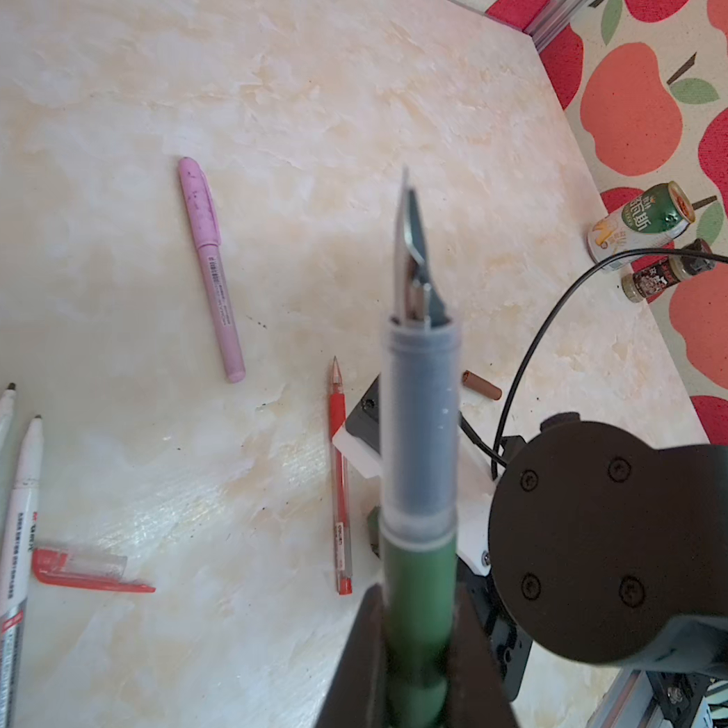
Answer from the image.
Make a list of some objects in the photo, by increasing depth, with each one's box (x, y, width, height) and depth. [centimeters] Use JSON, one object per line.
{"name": "red pen cap", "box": [32, 544, 123, 49], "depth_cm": 20.6}
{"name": "pink highlighter", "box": [178, 157, 67, 225], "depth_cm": 29.2}
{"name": "red pen cap", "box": [177, 157, 43, 91], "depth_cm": 29.2}
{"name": "green beverage can", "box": [587, 182, 108, 80], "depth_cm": 55.0}

